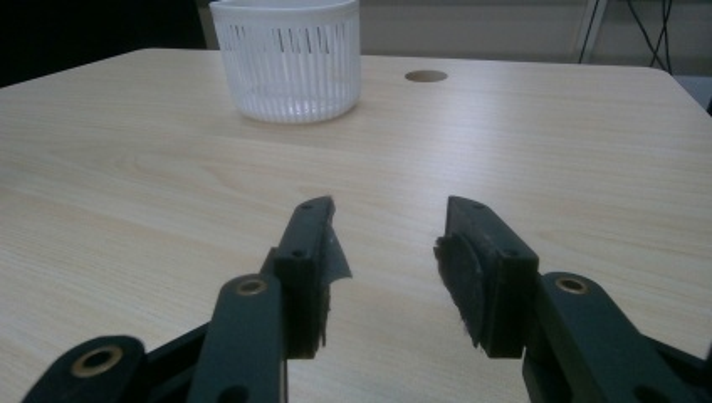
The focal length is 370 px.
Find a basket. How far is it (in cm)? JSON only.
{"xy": [286, 57], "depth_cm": 29.1}
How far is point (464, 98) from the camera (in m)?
0.366
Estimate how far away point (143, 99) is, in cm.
42.3
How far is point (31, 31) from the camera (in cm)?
116.5
